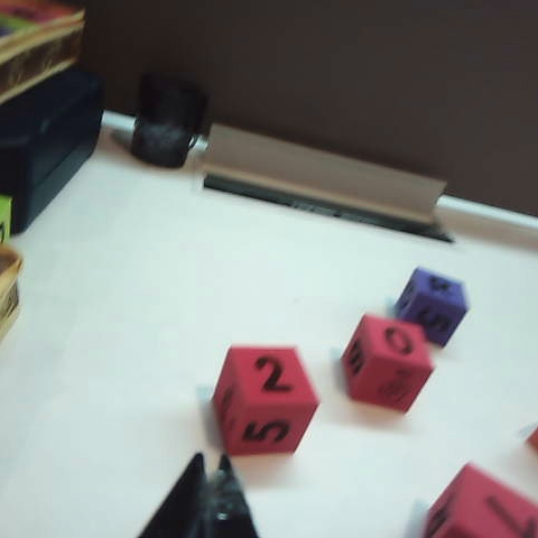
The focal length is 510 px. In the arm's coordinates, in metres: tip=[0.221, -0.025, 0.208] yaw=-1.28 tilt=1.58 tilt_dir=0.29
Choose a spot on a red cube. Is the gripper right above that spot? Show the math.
Red cube: at (265, 399)
Spot straight below the gripper: below the image
Error right in the image: about 0.044 m
Error up in the image: about 0.172 m
Image right, in the arm's axes = (cos(yaw), sin(yaw)) = (cos(-1.28), sin(-1.28)) = (0.287, -0.958)
Image up, in the arm's axes = (-sin(yaw), cos(yaw)) = (0.958, 0.287)
Move = error right * image right + error up * image up = 0.044 * (0.287, -0.958) + 0.172 * (0.958, 0.287) = (0.177, 0.007) m
Target = tip + move = (0.221, -0.025) + (0.177, 0.007) = (0.398, -0.018) m
Distance to move = sqrt(0.177^2 + 0.007^2) = 0.177 m
Lined up (within 0.02 m)? 0.177 >= 0.02, so no
